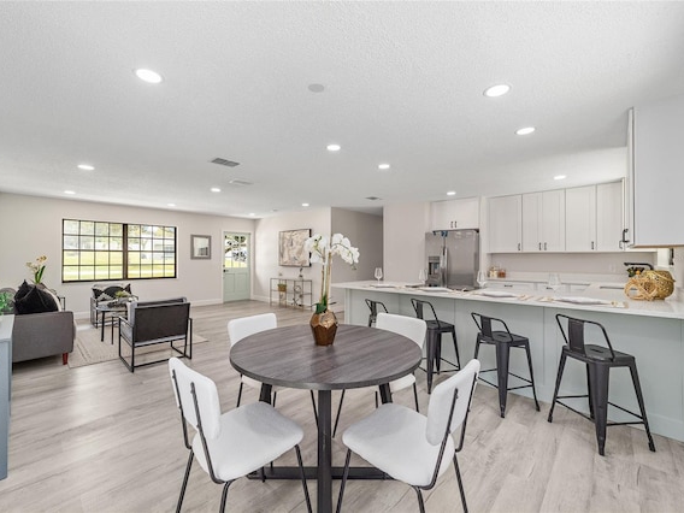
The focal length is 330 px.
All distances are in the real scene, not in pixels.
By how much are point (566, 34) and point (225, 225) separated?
27.6 ft

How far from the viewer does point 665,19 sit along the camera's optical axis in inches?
64.1

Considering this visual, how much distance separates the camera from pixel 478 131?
9.83 feet

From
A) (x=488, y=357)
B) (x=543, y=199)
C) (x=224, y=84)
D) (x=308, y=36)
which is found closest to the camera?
(x=308, y=36)

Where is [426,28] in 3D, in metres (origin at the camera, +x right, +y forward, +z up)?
(0.42, 1.65, 1.13)

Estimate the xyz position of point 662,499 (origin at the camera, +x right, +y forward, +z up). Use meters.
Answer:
(1.70, 1.81, -1.29)

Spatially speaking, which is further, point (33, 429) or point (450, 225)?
point (450, 225)

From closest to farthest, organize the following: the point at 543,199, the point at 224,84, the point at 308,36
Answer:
the point at 308,36, the point at 224,84, the point at 543,199

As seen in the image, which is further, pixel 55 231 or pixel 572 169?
pixel 55 231

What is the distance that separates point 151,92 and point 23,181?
171 inches

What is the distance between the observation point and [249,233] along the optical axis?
9530 mm

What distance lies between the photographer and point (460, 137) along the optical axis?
3.14m

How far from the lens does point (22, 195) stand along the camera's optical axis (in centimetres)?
597

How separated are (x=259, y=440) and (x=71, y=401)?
2471mm

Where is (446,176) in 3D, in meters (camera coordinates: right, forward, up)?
(1.43, 4.60, 1.11)

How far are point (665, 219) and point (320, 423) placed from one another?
281 cm

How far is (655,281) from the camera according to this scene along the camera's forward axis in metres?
2.92

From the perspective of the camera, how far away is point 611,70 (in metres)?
2.05

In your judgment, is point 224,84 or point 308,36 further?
point 224,84

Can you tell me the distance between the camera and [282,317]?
22.8 feet

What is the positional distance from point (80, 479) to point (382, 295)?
130 inches

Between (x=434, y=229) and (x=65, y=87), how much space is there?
233 inches

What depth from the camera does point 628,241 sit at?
2.99 m
